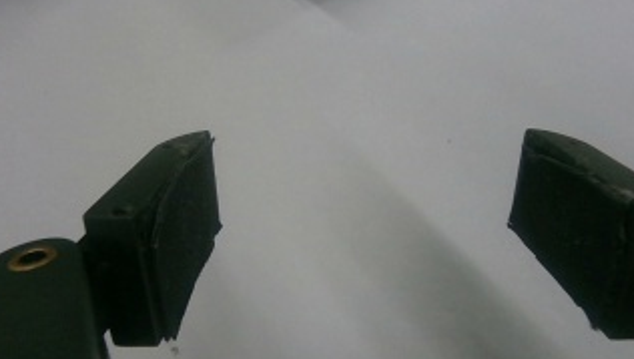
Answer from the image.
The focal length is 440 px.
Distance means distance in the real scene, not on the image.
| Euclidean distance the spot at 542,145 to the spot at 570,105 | 8.1 centimetres |
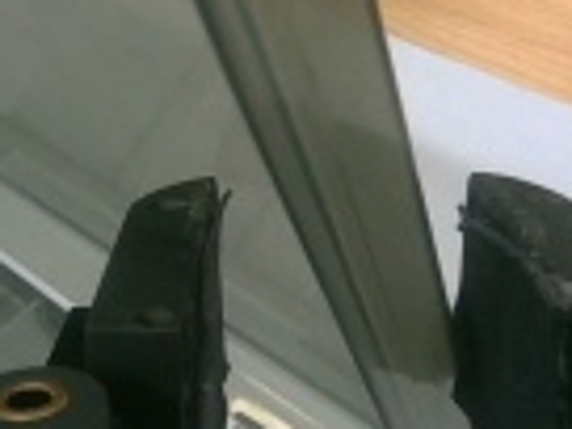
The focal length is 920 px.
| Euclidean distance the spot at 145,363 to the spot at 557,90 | 25.7 centimetres |
